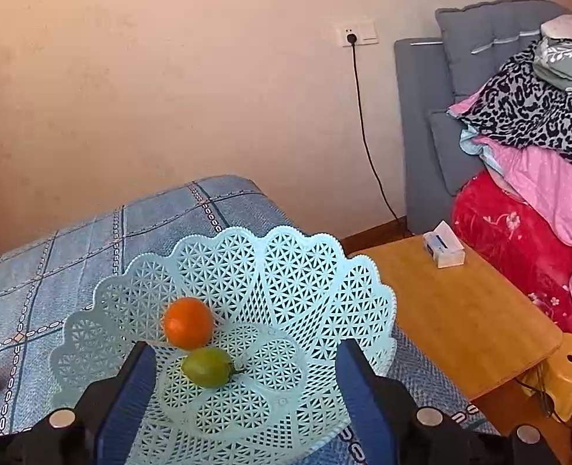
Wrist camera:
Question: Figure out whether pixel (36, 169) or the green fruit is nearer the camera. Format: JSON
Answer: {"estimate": "green fruit"}

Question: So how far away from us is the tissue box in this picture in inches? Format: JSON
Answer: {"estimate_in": 39.0}

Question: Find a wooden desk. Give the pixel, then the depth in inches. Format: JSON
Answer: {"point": [471, 313], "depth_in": 32.3}

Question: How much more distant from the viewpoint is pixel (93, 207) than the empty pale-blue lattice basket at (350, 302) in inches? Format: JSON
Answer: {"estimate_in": null}

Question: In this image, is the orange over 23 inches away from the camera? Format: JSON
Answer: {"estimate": false}

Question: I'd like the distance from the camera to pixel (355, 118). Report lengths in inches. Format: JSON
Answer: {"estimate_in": 53.6}

